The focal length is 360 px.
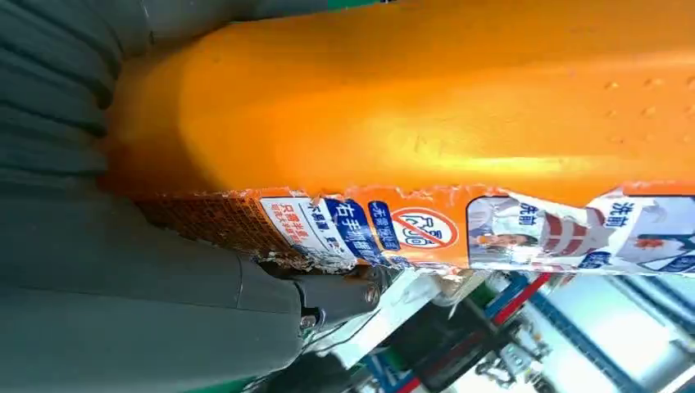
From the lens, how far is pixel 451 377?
67.91 inches

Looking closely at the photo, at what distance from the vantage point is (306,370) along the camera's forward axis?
873 millimetres

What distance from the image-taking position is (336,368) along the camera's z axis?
36.38 inches

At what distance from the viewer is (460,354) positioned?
1.756 metres

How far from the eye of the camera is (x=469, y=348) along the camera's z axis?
5.769ft

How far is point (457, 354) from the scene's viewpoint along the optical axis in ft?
5.768

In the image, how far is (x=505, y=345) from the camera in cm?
360.9

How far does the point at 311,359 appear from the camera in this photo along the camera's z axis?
89.0 centimetres
